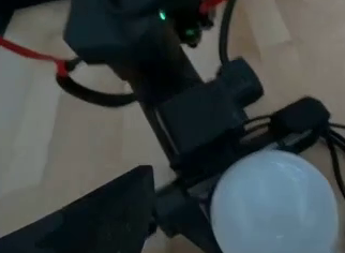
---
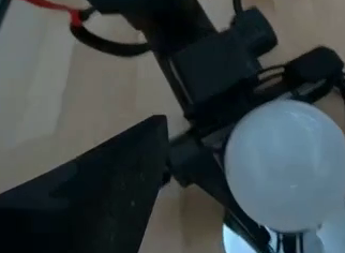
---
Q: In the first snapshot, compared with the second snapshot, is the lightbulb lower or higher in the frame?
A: lower
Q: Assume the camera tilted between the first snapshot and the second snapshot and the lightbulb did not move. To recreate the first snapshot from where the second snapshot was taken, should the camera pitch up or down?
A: up
